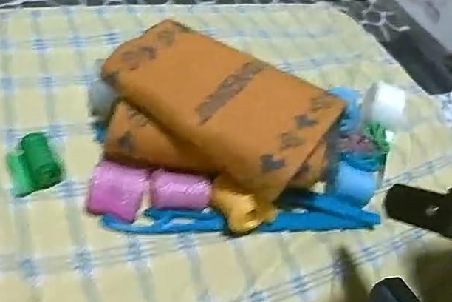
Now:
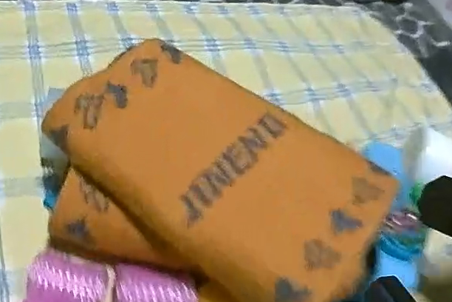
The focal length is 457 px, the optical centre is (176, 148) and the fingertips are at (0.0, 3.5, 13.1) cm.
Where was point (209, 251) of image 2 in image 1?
[216, 143]
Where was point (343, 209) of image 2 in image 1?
[304, 115]
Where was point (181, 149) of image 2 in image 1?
[192, 81]
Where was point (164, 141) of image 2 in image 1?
[181, 77]
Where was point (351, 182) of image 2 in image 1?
[310, 100]
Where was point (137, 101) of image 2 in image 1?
[162, 54]
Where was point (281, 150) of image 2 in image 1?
[259, 82]
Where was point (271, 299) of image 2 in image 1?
[259, 170]
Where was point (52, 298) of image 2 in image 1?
[108, 191]
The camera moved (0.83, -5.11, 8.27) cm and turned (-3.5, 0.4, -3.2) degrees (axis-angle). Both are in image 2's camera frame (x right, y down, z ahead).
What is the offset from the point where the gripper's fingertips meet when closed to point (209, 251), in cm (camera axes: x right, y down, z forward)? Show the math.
Match in image 1: (216, 143)
Lens distortion: small
With the camera's turn undone = (216, 143) rotated by (3.5, -0.4, 3.2) degrees = (214, 117)
Parallax in y = 117 - 251 = -134 px
Pixels from centre = 117 - 148 = -31 px
Depth = (focal length * move down - pixels from centre * move ahead) / parallax = (457 * (-5.11) - (-31) * 8.27) / (-134) = (-2335.27 - (-256.37)) / (-134) = -2078.9 / (-134) = 15.5 cm
Right of the camera = (x - centre x) * depth / focal length = (209 - 176) * 15.5 / 457 = 1.1 cm
Down from the camera = (y - centre y) * depth / focal length = (251 - 148) * 15.5 / 457 = 3.5 cm
Offset = (right, down, depth) - fingertips = (1.1, 3.5, 15.5) - (0.0, 3.5, 13.1) = (1.1, 0.0, 2.4) cm
Would the fingertips close on that exact spot? no
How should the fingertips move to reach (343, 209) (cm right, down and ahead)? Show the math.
Match in image 1: (304, 115)
Lens distortion: significant, but it mostly cancels in the depth
With the camera's turn undone = (304, 115) rotated by (3.5, -0.4, 3.2) degrees = (304, 94)
Parallax in y = 94 - 209 = -115 px
Pixels from centre = 94 - 148 = -54 px
Depth = (focal length * move down - pixels from centre * move ahead) / parallax = (457 * (-5.11) - (-54) * 8.27) / (-115) = (-2335.27 - (-446.58)) / (-115) = -1888.69 / (-115) = 16.4 cm
Right of the camera ≈ 6.3 cm
Down from the camera ≈ 2.3 cm
Offset = (right, down, depth) - fingertips = (6.3, 2.3, 16.4) - (0.0, 3.5, 13.1) = (6.3, -1.2, 3.3) cm
Would the fingertips close on that exact spot? no
